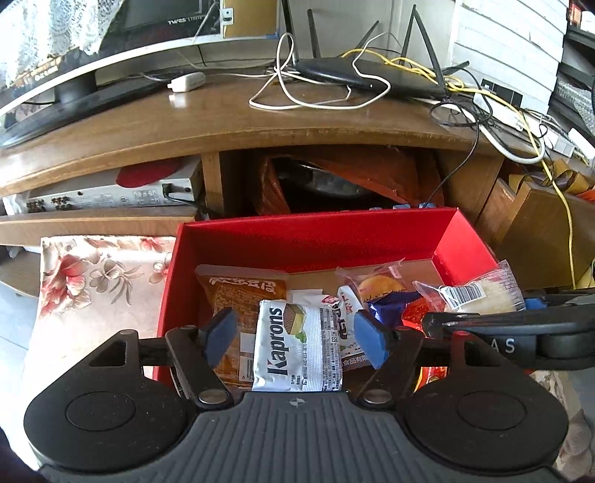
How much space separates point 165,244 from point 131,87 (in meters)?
0.33

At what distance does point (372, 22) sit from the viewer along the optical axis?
17.74 inches

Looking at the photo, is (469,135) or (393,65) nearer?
(469,135)

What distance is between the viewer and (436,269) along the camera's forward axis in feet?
0.95

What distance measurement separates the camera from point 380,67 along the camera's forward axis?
37.9 centimetres

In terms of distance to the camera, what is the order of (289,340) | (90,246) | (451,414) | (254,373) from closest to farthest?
(451,414) → (254,373) → (289,340) → (90,246)

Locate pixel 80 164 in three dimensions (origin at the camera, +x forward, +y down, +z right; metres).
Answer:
(0.207, -0.087, -0.219)

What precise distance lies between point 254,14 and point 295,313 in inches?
16.42

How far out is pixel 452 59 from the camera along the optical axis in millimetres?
453

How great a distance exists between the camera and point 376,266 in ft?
0.87

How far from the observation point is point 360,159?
0.37 metres

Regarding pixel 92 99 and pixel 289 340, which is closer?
pixel 289 340

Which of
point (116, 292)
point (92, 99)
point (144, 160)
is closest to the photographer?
point (144, 160)

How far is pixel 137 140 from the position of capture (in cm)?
22.5

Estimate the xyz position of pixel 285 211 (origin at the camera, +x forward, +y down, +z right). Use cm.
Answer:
(35.3, -4.9, -1.5)

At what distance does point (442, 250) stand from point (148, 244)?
0.34 metres

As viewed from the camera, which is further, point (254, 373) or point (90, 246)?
point (90, 246)

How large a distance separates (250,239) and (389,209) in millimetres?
133

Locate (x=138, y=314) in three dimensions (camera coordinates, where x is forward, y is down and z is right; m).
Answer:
(0.238, 0.064, -0.158)

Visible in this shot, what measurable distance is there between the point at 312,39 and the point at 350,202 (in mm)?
341

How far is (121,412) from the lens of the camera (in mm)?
47

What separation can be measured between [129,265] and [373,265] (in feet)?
0.88

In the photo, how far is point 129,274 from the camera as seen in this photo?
0.893 feet
